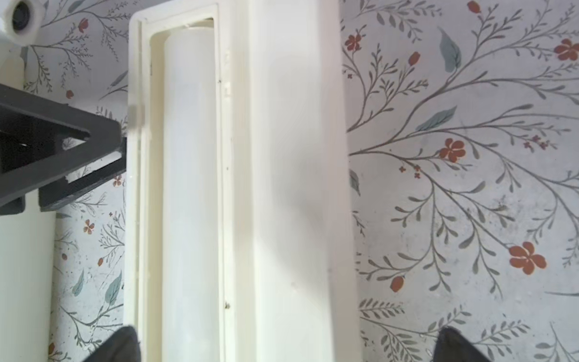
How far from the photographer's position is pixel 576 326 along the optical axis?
19.5cm

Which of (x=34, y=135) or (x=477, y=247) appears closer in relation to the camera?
(x=34, y=135)

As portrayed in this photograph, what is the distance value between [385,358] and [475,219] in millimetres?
107

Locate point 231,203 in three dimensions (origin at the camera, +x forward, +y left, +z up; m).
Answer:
(0.189, 0.034, -0.011)

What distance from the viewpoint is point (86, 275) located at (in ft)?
1.06

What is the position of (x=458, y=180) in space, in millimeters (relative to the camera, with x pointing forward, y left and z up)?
(221, -115, 1)

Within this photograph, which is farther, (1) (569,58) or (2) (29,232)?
(2) (29,232)

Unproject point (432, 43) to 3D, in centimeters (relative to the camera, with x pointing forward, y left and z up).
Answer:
(23.2, -10.4, 9.4)

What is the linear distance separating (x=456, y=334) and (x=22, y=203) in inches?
8.71

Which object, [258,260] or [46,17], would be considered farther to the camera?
[46,17]

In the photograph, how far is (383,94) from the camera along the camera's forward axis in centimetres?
24.1

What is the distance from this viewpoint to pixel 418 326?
0.22 meters

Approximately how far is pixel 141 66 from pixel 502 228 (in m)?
0.26

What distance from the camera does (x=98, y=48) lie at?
0.34 meters

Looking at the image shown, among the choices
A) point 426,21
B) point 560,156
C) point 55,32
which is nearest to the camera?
point 560,156

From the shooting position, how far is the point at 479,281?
213 millimetres

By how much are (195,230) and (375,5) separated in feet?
0.68

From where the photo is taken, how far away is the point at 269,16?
0.18 meters

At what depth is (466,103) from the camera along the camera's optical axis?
0.22m

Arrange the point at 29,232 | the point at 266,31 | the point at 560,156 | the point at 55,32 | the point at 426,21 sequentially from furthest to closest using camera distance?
1. the point at 55,32
2. the point at 29,232
3. the point at 426,21
4. the point at 560,156
5. the point at 266,31

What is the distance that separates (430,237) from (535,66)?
126 mm

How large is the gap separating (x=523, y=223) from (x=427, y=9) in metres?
0.15

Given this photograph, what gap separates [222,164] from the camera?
0.637 ft
